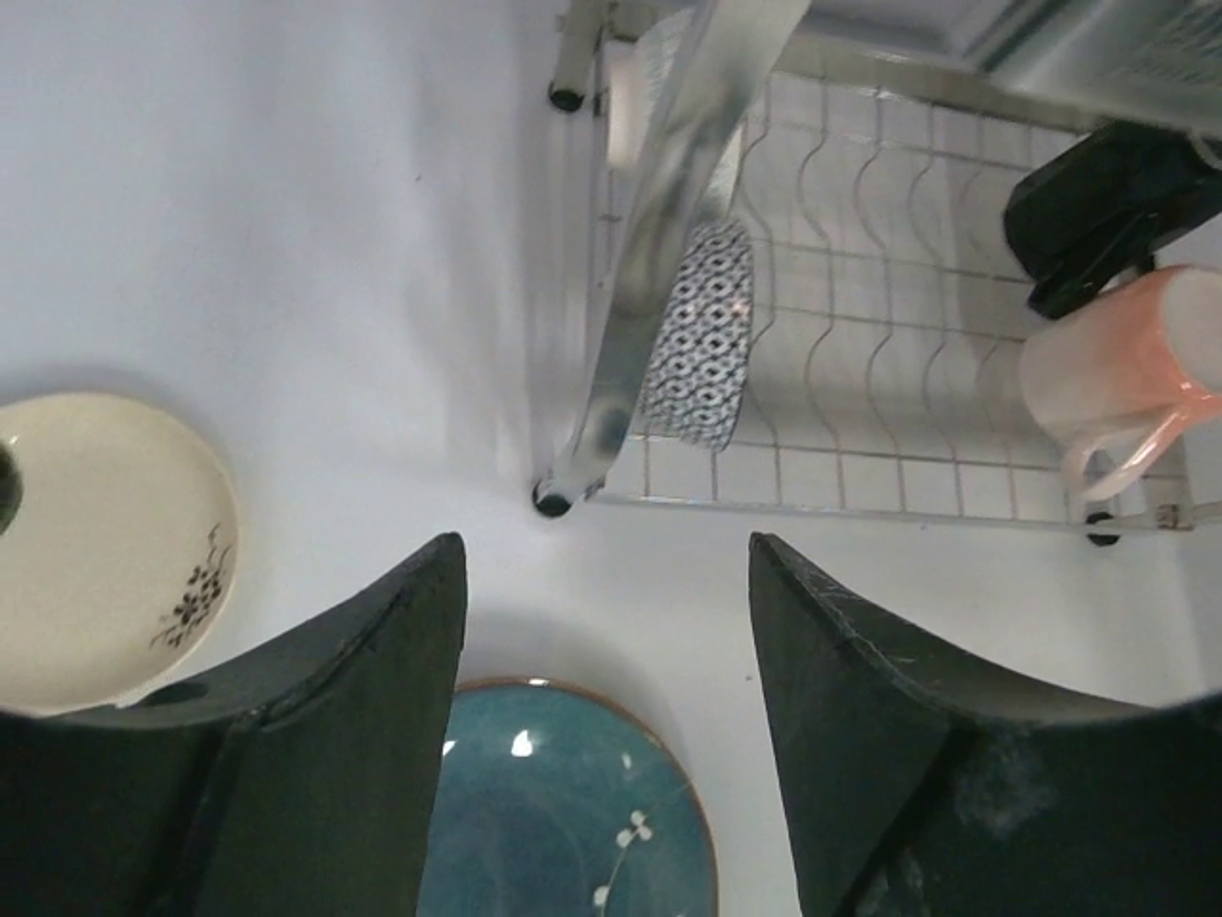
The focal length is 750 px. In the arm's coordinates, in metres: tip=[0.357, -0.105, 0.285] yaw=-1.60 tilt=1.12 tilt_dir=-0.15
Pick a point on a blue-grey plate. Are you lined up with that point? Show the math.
Blue-grey plate: at (554, 822)
Spot straight below the gripper: (500, 603)
Offset right in the picture ≈ 0.029 m
Offset up in the picture ≈ -0.112 m
Picture right, in the arm's axes = (cos(yaw), sin(yaw)) = (cos(-1.60), sin(-1.60)) = (-0.029, -1.000)
Picture up, in the arm's axes = (-sin(yaw), cos(yaw)) = (1.000, -0.029)
Move = offset right · picture right + offset up · picture up = 0.029 · (-0.029, -1.000) + (-0.112) · (1.000, -0.029) = (-0.113, -0.026) m
Goal = tip + move = (0.357, -0.105) + (-0.113, -0.026) = (0.244, -0.131) m
Length of the move = √((-0.113)² + (-0.026)²) = 0.116 m
Lined up (within 0.02 m)? 0.116 ≥ 0.02, so no
